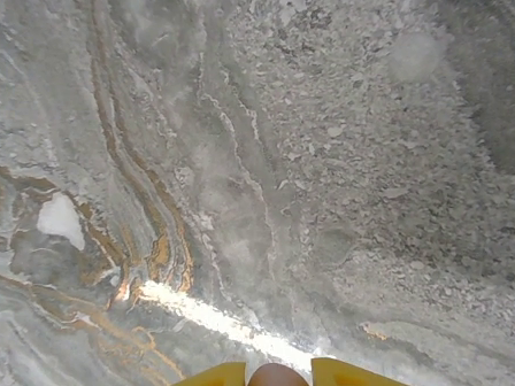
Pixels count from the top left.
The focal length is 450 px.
1. If the gripper moved a little to the right in this view, would it get closer to the white fleck @ (59,219)?
no
2. Which way, right or left, should a helper shove the white fleck @ (59,219), as seen by the camera, so the gap between it and the gripper shrinks?
right
